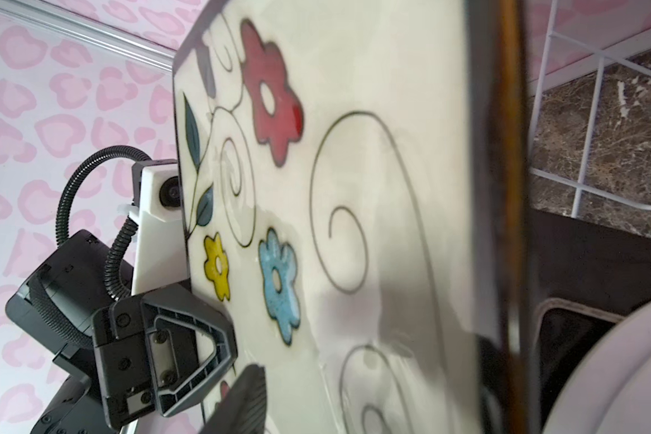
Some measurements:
Query: Based on this camera view, which vertical direction (down or up) decreases the gripper's distance from the square flowered plate near (x=349, y=78)?
Result: up
Query: Would a 2 centimetres advance along the gripper axis leave the fingertips short of the level of the square flowered plate near (x=349, y=78)? Write 1 for yes and 0 for no.
Result: 0
